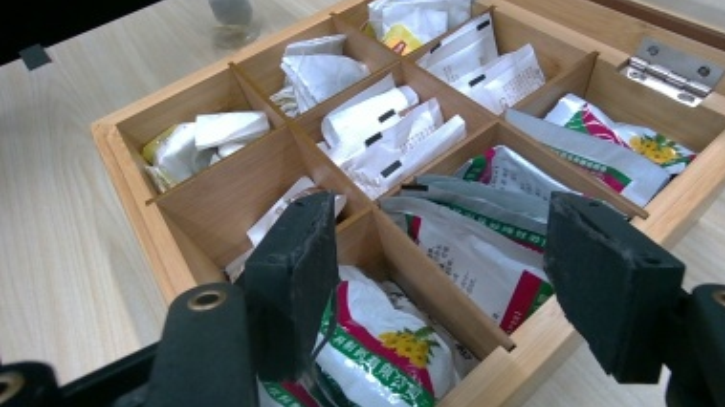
What is the depth value of the hinge seen at (674,73), in mm?
Roughly 193 mm.
The hinge seen at (674,73) — how wide is it in reality, in mm?
Roughly 20 mm.
Please estimate the real-world length of the hinge seen at (674,73), taking its longest visible dimension. Give it in mm.
Roughly 37 mm.
